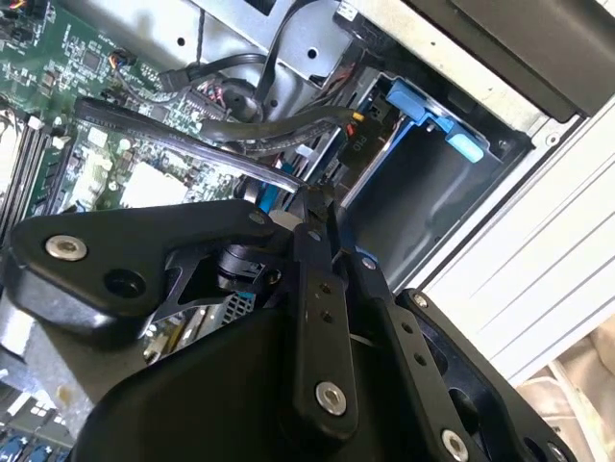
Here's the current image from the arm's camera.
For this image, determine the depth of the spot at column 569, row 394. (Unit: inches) Roughly 21.5 in.
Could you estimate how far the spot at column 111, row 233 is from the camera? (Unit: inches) It's about 3.1 in away.
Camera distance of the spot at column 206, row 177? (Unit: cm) I'd say 31.8 cm.
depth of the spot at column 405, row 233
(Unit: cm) 22.0 cm from the camera.
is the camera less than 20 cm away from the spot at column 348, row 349 yes
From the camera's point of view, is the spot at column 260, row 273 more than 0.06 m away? yes
